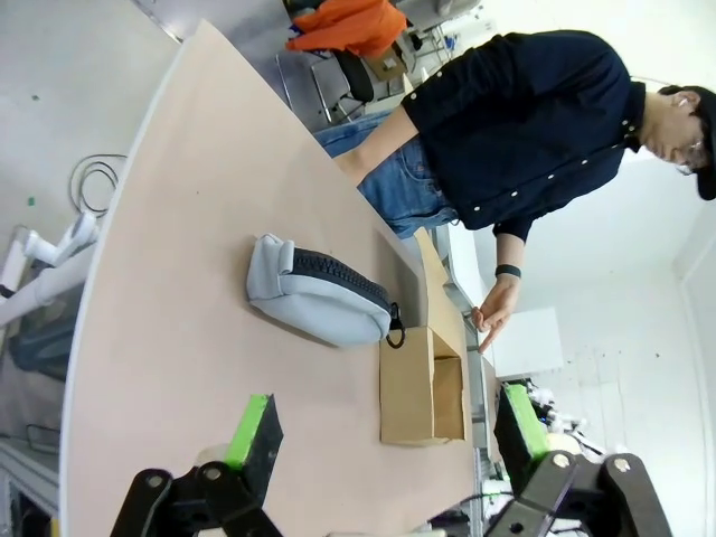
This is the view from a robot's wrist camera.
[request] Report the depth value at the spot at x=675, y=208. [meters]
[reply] Roughly 2.39 metres.
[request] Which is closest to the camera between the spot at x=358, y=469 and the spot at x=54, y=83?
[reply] The spot at x=358, y=469.
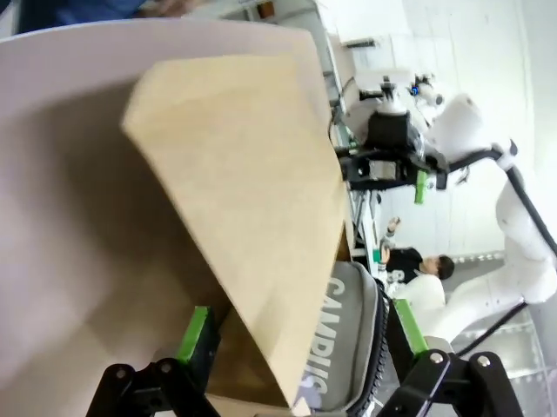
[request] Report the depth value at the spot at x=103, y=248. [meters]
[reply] Roughly 0.16 metres.
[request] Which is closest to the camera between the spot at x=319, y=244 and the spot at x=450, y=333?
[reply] The spot at x=319, y=244.
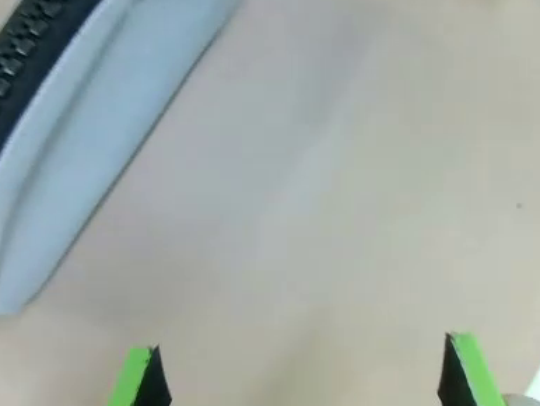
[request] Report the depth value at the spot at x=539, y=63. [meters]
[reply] Roughly 0.31 metres.
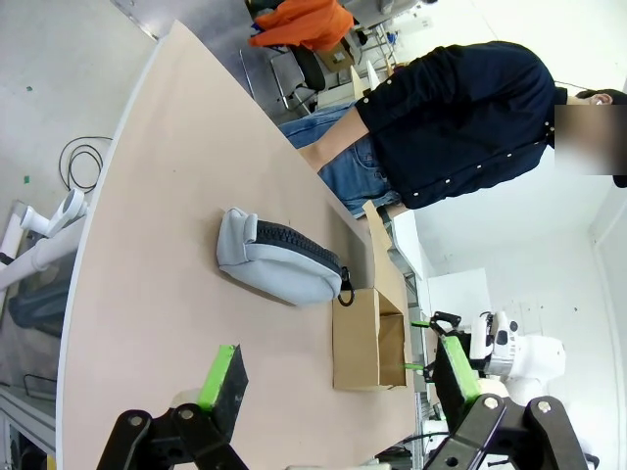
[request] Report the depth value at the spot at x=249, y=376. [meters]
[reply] Roughly 0.41 metres.
